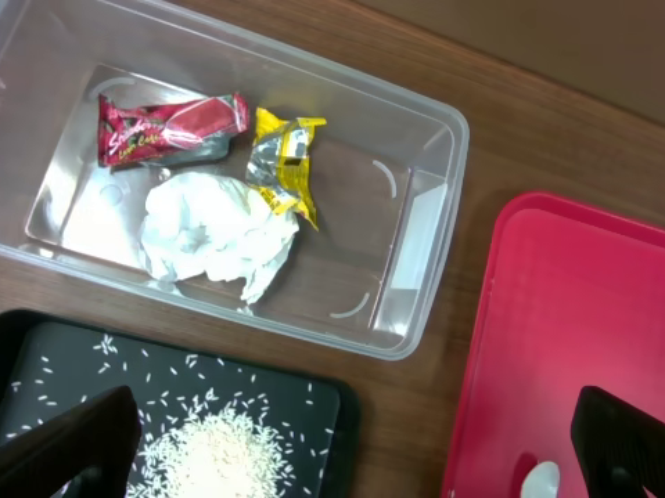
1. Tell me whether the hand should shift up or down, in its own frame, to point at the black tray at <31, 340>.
To aim directly at the black tray at <31, 340>, the end effector must shift, in its own frame, down.
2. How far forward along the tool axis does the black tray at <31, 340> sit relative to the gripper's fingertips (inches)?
Approx. 8.0 in.
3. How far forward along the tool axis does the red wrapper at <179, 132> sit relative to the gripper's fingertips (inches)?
Approx. 11.0 in.
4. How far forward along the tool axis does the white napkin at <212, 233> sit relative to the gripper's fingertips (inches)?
Approx. 9.9 in.
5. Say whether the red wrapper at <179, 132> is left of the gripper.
yep
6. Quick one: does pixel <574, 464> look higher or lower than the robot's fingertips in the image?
Pixel <574, 464> is lower in the image.
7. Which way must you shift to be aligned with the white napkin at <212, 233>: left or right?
Left, no doubt.
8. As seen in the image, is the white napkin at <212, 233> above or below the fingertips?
In the image, the white napkin at <212, 233> is above the fingertips.
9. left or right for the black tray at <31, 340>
I'd say left.
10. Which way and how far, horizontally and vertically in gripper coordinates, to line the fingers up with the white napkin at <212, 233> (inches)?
It's 4.5 in left and 2.8 in down in the gripper's frame.
